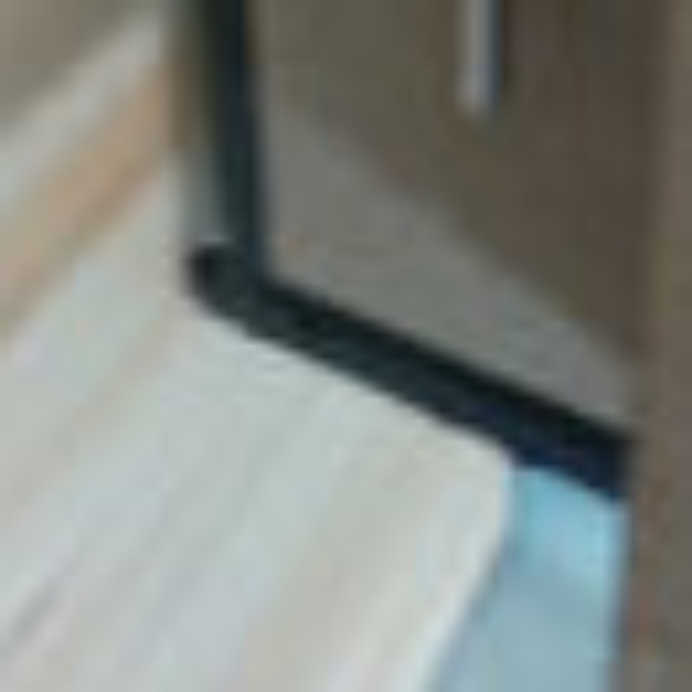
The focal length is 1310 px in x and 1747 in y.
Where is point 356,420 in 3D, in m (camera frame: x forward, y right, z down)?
(0.656, 0.005, 0.028)

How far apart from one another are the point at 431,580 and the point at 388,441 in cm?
11.8

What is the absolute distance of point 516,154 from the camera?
16.23 inches

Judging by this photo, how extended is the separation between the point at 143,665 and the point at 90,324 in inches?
4.79

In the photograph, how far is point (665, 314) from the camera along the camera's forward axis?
0.214 m

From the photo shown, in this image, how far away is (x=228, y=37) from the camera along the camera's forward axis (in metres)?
0.451

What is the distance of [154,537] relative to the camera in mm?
514

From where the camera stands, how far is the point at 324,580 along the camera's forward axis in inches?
25.80

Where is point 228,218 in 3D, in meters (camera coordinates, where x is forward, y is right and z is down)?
(0.481, -0.043, -0.035)

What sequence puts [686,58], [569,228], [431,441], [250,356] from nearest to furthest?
[686,58]
[569,228]
[250,356]
[431,441]

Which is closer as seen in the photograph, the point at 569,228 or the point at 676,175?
the point at 676,175

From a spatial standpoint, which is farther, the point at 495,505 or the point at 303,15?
the point at 495,505

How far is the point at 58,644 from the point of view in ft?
1.549

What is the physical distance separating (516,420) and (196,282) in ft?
0.436

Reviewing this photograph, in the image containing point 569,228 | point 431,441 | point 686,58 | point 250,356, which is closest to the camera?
point 686,58

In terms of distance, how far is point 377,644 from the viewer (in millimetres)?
732

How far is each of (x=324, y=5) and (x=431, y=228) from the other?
0.213 feet

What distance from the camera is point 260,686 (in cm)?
61.7

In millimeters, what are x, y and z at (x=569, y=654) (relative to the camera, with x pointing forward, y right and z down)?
(845, 144, 149)

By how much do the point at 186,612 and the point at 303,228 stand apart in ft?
0.487

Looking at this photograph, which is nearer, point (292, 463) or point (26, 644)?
point (26, 644)

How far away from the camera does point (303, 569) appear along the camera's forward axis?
0.634 m

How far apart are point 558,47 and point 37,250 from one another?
172mm
